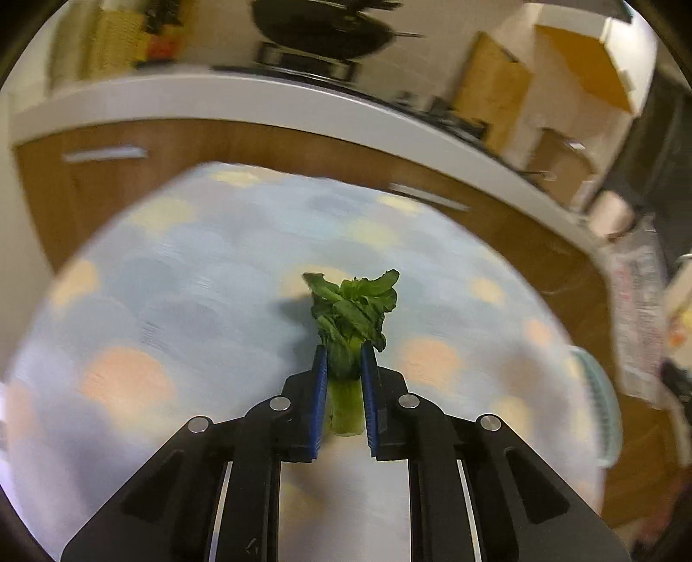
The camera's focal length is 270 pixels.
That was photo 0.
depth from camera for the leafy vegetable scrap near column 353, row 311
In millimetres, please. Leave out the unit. 133
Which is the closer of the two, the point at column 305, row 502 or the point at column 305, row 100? point at column 305, row 502
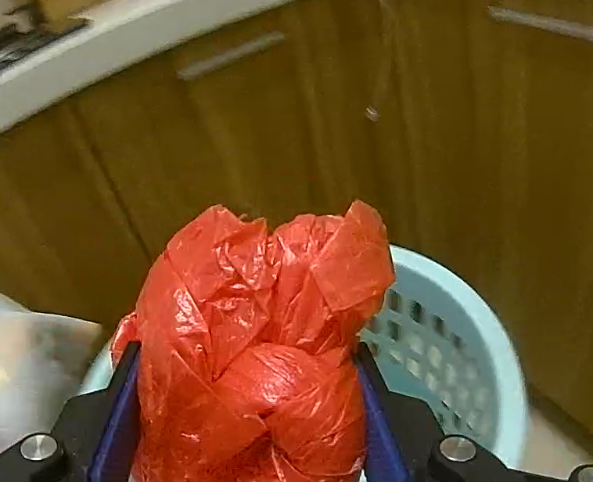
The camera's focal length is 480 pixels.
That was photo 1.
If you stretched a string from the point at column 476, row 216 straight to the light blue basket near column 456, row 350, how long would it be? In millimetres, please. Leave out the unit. 473
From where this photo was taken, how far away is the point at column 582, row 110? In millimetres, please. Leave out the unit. 457
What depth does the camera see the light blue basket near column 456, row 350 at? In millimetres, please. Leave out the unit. 297
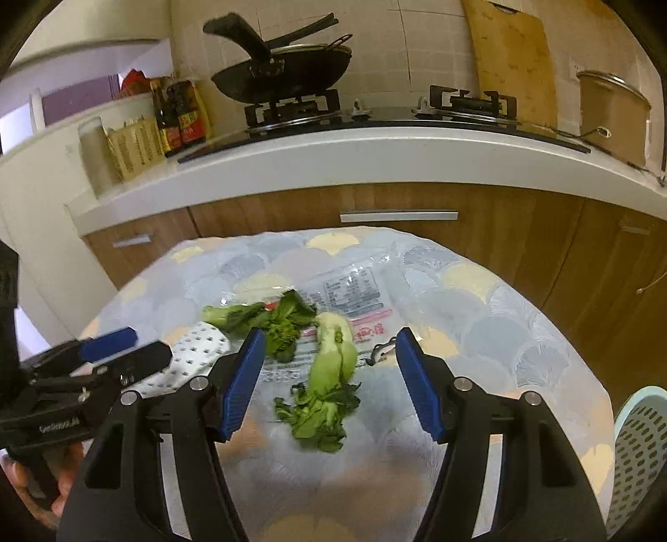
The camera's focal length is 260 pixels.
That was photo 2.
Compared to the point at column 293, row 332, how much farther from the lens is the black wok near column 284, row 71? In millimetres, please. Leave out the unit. 163
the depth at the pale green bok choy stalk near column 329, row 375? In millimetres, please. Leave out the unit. 144
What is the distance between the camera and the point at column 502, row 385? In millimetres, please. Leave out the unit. 134
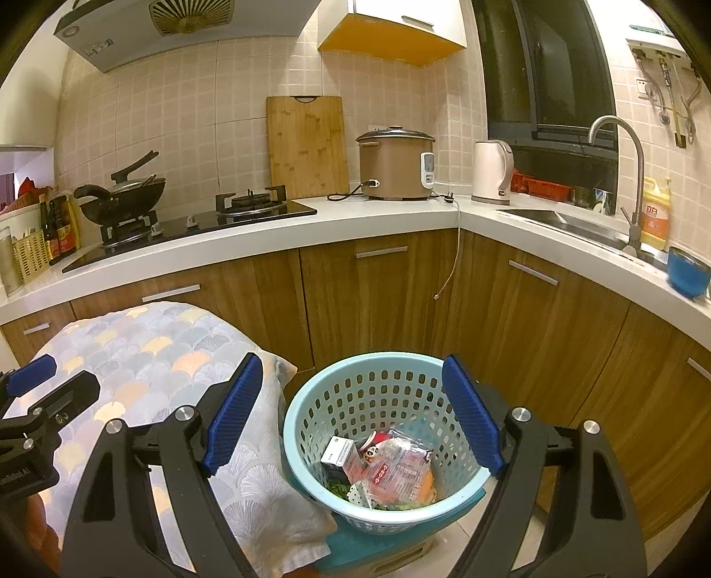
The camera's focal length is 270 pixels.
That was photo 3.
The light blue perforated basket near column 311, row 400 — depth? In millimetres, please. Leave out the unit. 354
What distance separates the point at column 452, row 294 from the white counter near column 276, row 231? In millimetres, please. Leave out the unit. 555
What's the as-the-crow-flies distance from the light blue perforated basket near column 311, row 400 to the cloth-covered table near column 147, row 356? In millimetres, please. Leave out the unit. 263
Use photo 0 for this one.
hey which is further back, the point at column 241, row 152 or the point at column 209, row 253 point at column 241, row 152
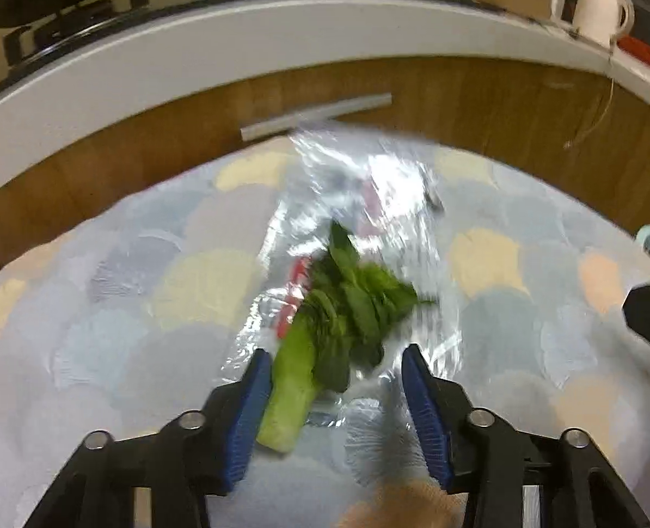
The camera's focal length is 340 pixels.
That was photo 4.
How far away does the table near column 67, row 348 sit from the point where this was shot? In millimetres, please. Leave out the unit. 124
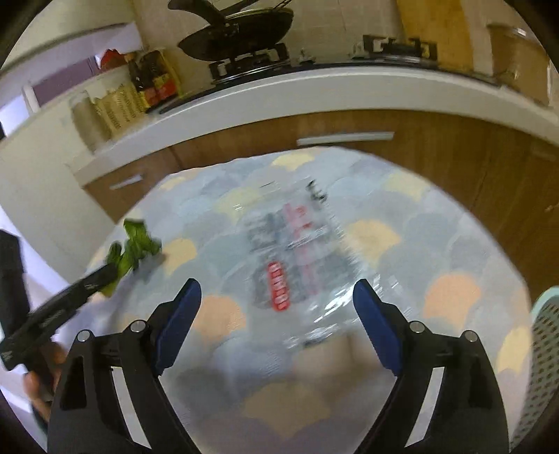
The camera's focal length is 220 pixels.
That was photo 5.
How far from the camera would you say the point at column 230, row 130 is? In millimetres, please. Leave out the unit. 303
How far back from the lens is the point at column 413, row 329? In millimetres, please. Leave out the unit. 65
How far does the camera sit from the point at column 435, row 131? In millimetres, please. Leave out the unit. 239
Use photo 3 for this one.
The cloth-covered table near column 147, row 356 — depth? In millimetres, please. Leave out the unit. 319
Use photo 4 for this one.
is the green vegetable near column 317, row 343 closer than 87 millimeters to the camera no
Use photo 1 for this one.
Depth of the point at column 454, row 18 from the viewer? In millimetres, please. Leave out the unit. 544
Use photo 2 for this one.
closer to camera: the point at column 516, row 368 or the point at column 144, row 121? point at column 516, row 368
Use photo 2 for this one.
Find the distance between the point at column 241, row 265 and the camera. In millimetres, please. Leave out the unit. 265
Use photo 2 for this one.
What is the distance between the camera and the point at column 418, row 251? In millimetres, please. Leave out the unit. 248
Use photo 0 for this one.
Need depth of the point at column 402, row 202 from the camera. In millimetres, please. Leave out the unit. 324
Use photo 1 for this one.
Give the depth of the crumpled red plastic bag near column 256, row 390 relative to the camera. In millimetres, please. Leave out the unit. 94
